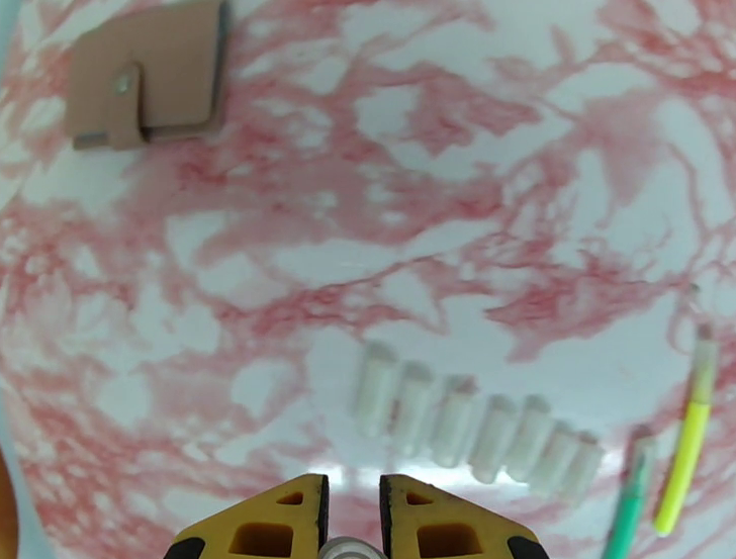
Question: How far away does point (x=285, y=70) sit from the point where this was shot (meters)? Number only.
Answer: 0.191

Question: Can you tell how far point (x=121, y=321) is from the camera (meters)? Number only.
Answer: 0.210

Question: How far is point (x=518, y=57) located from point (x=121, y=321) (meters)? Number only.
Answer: 0.252

